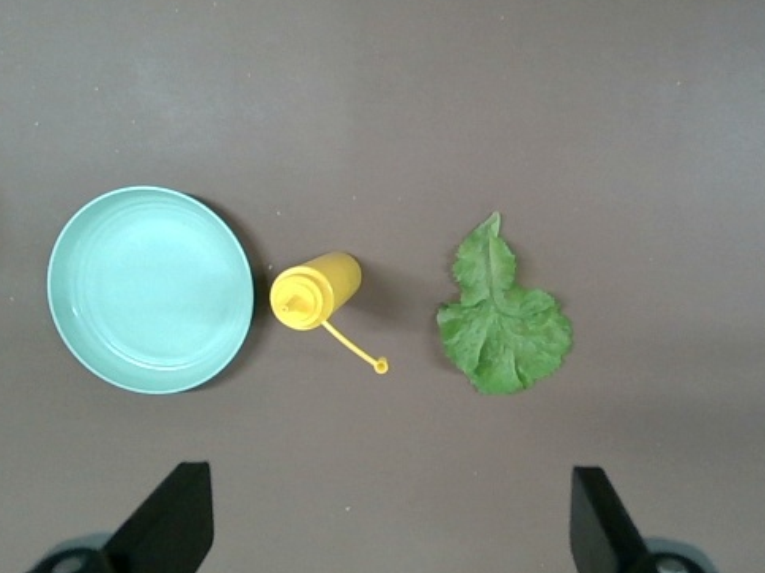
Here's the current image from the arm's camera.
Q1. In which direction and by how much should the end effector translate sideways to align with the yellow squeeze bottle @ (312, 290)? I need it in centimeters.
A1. Left 7.6 centimeters.

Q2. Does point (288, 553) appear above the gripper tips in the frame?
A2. No.

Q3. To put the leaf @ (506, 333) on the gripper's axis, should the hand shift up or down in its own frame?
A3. Down.

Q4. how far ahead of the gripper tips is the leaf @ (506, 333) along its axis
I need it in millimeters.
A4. Roughly 411 millimeters.

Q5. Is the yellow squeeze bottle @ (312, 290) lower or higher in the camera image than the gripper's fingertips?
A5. Higher.

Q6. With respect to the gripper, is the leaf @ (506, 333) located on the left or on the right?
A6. Right.

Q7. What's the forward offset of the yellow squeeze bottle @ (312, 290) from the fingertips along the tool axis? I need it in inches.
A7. Roughly 11.0 inches.

